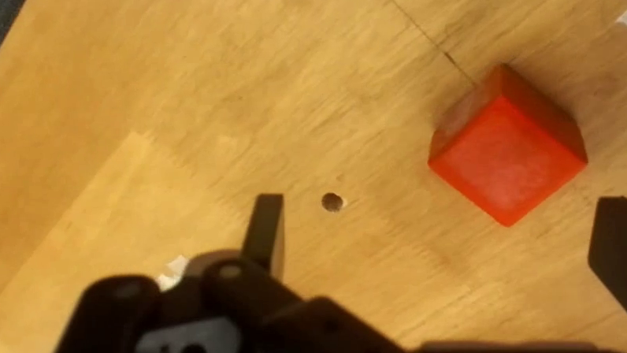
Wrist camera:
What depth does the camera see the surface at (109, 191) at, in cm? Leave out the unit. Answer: 28.5
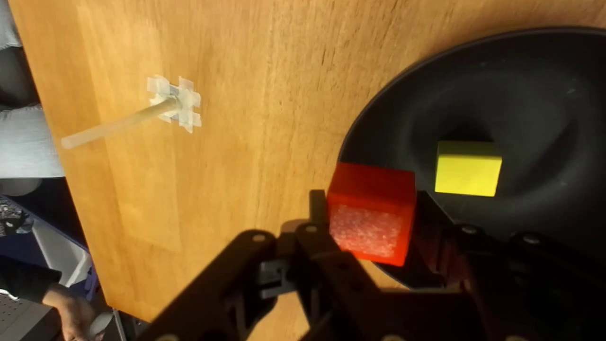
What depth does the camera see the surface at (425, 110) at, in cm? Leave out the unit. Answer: 22.1
